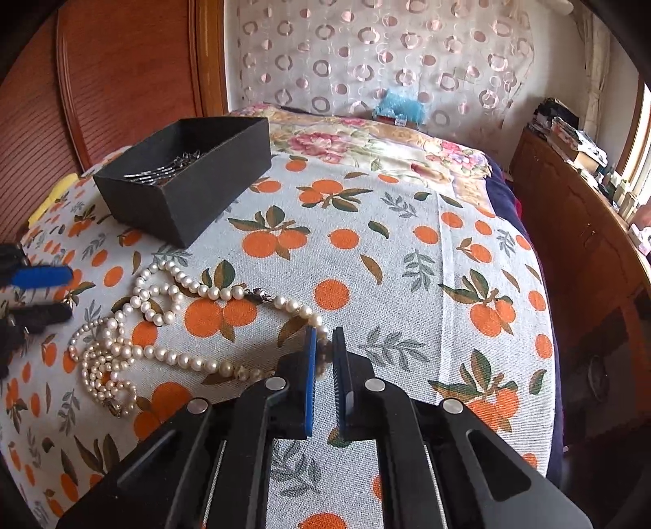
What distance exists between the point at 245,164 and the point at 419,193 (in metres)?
0.16

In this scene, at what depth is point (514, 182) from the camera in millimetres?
1404

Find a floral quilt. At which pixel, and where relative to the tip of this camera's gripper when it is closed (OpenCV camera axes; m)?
(366, 142), offset (0.182, -0.611, 0.847)

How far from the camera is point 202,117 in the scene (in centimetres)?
20.6

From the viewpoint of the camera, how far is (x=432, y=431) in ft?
0.21

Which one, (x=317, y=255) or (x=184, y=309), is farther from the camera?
(x=317, y=255)

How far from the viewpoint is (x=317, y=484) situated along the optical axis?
84 mm

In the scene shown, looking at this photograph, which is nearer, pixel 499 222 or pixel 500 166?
pixel 499 222

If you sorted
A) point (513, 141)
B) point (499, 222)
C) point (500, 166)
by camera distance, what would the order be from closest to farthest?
point (499, 222), point (513, 141), point (500, 166)

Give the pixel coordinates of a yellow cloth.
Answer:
(52, 199)

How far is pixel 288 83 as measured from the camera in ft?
5.19

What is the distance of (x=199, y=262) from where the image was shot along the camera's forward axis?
15.8cm

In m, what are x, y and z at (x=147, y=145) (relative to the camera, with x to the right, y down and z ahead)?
(-0.187, -0.136, 0.190)

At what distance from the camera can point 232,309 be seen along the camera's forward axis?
13.8 cm

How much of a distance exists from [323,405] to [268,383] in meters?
0.04

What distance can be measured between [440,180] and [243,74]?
6.288ft

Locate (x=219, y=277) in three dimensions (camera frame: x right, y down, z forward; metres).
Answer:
(-0.068, 0.002, 0.152)

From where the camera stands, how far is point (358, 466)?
0.09m

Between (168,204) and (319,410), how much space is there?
0.15 m
